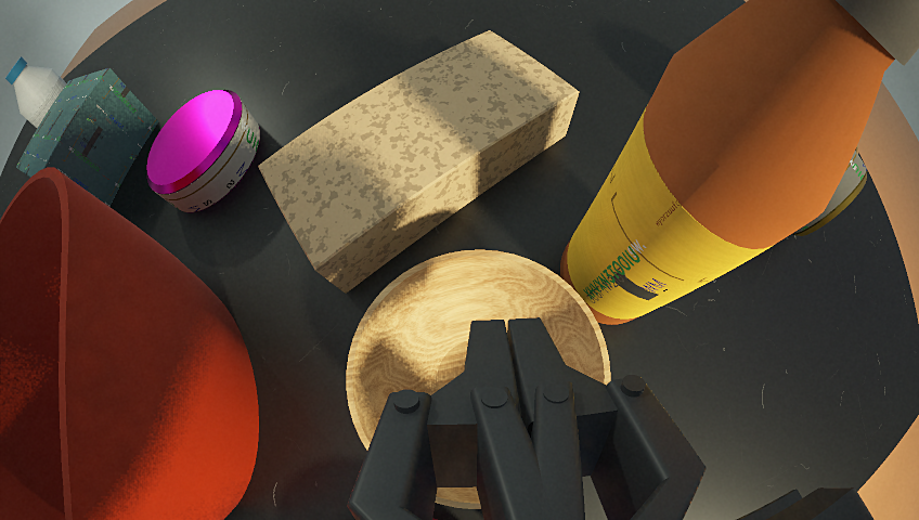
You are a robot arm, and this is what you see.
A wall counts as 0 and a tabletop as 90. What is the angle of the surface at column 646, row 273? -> 0 degrees
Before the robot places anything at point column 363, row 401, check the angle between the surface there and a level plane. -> 72 degrees
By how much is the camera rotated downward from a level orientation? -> 70 degrees
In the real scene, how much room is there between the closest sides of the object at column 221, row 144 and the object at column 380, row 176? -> 0.043 m
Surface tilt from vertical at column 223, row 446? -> 7 degrees
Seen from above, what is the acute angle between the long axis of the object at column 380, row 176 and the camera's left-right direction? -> 38 degrees
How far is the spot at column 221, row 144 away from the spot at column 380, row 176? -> 0.112 m
